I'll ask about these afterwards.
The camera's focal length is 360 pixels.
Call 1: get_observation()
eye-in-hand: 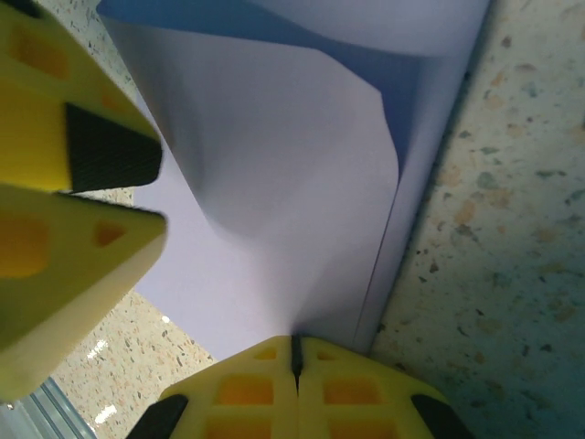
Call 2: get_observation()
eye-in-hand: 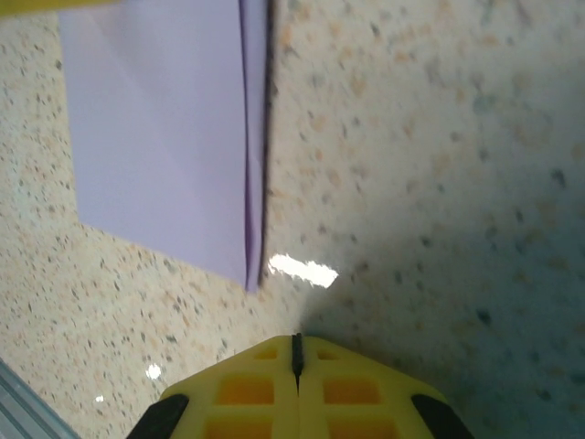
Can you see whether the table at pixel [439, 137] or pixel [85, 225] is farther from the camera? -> pixel [85, 225]
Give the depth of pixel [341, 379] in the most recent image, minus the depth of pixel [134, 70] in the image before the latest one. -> -3.0 cm
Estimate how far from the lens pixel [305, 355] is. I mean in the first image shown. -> 7.8 cm
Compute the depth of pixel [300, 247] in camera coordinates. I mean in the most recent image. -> 8.9 cm
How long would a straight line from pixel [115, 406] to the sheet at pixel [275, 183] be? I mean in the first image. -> 16.5 cm
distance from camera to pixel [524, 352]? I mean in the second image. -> 6.6 cm
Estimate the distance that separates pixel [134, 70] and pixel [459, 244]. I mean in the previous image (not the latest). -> 9.5 cm
